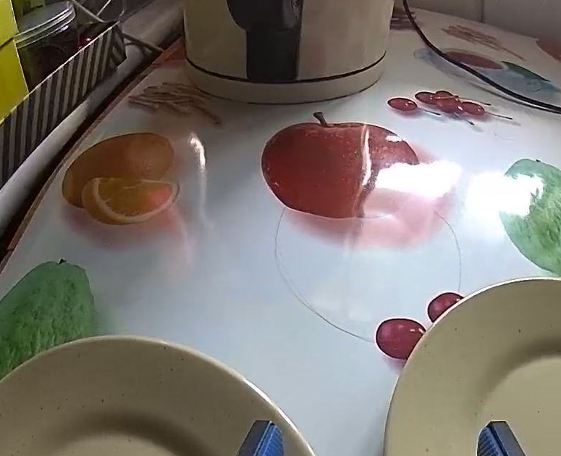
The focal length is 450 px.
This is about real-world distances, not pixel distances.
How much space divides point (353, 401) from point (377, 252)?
0.069 meters

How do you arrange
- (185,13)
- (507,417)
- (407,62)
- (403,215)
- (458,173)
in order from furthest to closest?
1. (407,62)
2. (185,13)
3. (458,173)
4. (403,215)
5. (507,417)

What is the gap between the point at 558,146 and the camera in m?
0.254

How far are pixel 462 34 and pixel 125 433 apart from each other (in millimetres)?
422

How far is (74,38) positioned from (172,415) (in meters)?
0.312

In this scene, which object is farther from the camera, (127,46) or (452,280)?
(127,46)

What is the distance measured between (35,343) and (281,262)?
113mm

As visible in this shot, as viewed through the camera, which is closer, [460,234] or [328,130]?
[460,234]

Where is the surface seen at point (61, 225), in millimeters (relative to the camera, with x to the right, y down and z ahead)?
(-113, -6, 209)

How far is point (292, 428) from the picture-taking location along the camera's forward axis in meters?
0.120

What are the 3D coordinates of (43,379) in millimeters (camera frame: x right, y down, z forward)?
(-87, 47, 136)

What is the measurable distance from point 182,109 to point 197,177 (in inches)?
2.84

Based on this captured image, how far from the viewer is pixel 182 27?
43.0 cm

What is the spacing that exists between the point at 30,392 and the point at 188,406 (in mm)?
62

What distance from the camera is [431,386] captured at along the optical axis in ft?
0.430

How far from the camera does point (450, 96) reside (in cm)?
28.8

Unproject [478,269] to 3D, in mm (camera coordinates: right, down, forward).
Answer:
(87, 17, 182)

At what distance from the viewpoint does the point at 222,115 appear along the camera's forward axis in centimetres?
26.5

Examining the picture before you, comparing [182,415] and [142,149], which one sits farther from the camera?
[142,149]

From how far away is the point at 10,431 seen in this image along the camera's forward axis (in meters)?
0.126

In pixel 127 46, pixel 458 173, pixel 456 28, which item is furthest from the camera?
pixel 456 28

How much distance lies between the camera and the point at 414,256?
7.38 inches

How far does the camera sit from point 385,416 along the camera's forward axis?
5.49 inches
